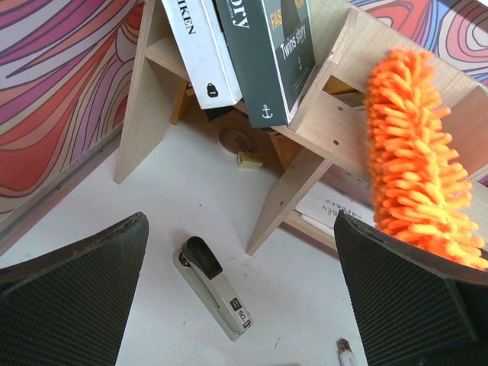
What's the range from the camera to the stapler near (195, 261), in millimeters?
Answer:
around 411 millimeters
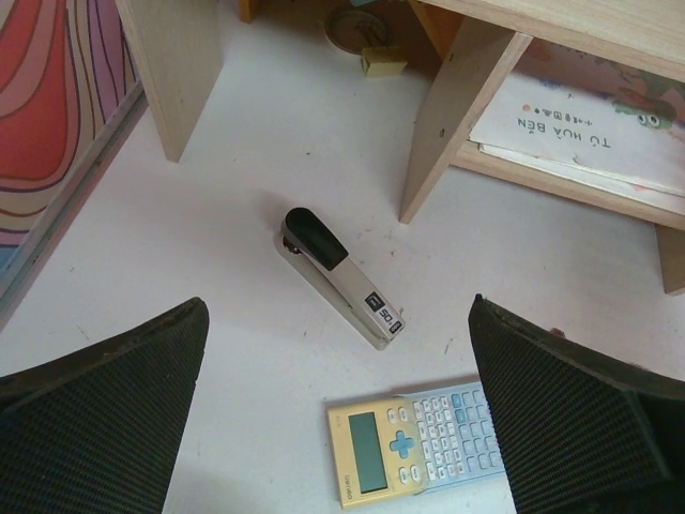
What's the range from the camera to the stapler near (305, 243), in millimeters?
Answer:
around 369 millimeters
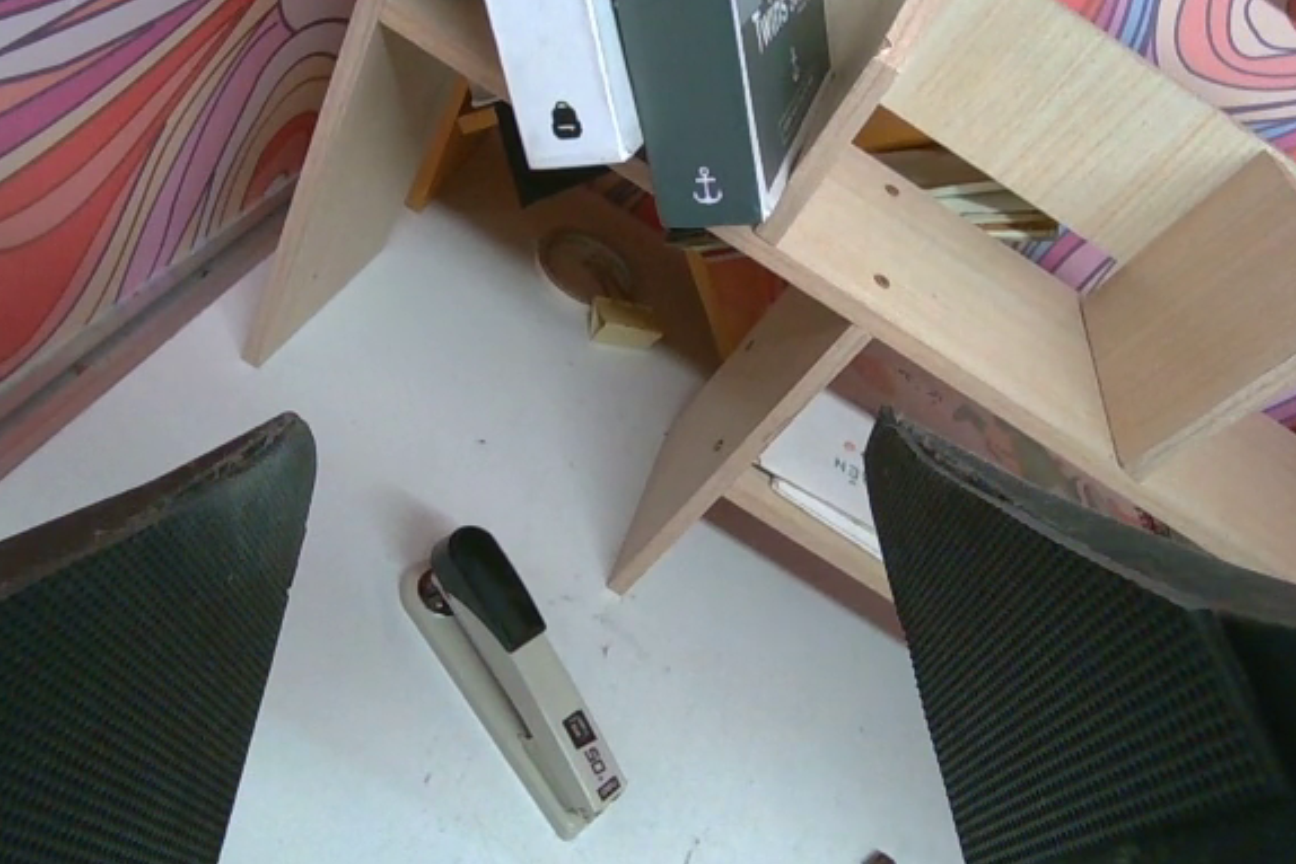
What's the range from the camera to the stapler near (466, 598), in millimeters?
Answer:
around 426 millimeters
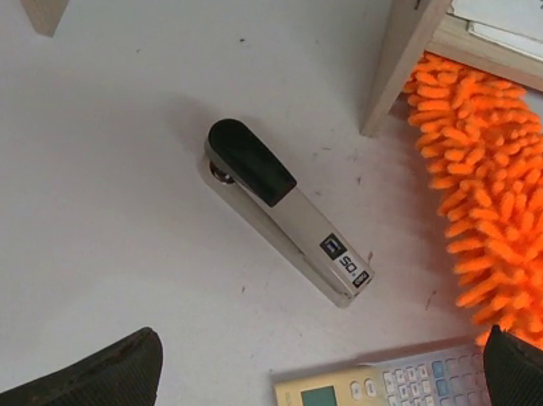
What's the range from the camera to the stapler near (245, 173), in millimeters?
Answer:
around 333 millimeters
